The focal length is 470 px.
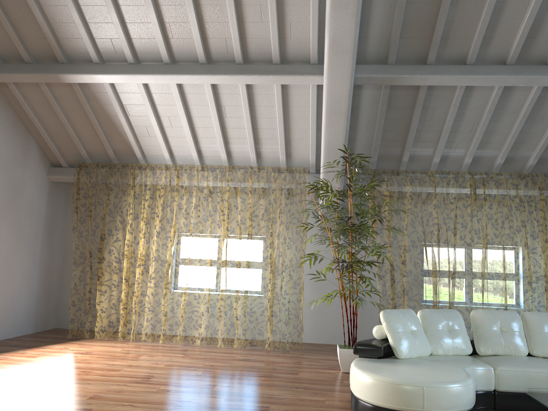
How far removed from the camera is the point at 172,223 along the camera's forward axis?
15625 mm

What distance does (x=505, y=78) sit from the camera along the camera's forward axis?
5.09 meters

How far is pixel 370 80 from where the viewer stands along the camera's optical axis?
526cm

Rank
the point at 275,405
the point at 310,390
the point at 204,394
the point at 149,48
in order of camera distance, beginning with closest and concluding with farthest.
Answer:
the point at 275,405, the point at 204,394, the point at 310,390, the point at 149,48

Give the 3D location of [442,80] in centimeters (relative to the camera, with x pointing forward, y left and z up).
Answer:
(518, -184, 137)

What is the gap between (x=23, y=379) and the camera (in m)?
4.36

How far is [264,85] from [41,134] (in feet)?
11.1

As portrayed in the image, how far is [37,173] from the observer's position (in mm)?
7058

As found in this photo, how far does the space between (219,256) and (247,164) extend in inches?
299

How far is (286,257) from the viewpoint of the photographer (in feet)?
44.0

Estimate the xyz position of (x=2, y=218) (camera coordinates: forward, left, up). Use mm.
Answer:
(6324, 3612, -175)

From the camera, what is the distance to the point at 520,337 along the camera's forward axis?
4443 millimetres

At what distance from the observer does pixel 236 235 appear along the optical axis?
14.6 metres

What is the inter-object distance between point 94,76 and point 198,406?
387 centimetres

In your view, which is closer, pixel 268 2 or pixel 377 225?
pixel 268 2

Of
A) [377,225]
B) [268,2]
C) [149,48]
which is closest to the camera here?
[268,2]

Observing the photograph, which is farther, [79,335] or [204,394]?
[79,335]

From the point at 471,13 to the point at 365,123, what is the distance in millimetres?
1835

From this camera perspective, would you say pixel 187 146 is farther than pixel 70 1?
Yes

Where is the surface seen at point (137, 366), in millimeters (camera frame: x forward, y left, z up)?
(5116, 1468, -1734)

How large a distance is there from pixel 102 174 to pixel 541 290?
44.9ft

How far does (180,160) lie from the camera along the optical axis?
281 inches

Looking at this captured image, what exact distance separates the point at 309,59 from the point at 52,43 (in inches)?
116
